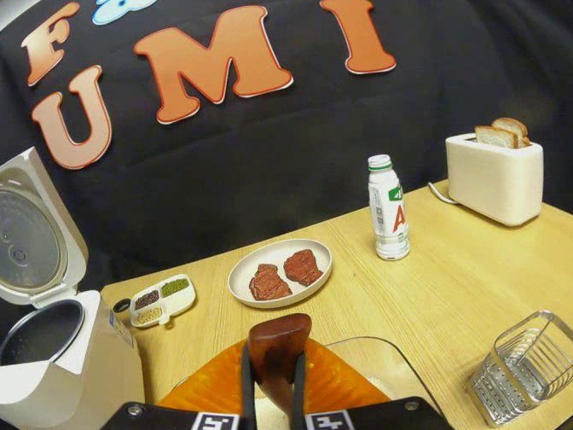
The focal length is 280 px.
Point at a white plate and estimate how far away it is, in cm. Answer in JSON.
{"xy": [272, 254], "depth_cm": 58.8}
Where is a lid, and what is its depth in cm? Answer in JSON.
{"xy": [49, 258], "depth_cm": 31.7}
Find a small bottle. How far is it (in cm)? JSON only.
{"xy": [386, 190], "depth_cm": 40.4}
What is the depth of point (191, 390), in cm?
8.4
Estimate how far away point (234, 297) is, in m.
0.499
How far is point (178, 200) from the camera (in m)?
0.736
